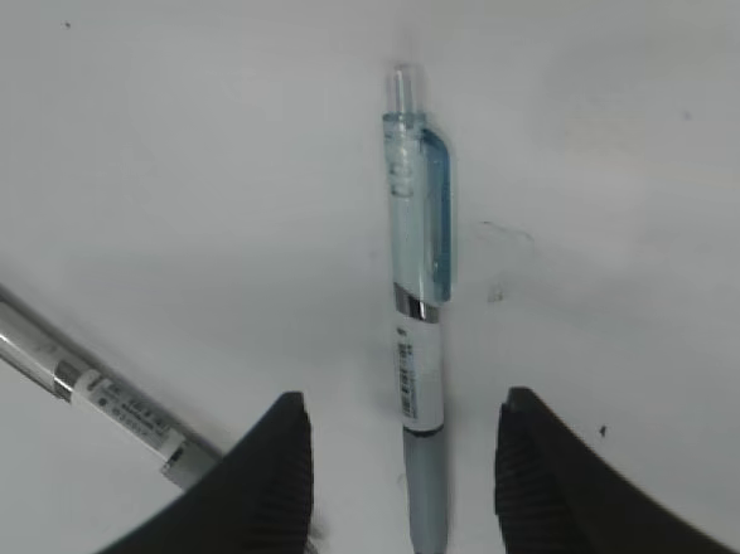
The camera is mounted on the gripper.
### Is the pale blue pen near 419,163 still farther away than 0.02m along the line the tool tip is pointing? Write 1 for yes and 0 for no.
1

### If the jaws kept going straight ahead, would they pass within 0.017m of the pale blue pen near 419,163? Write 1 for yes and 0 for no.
0

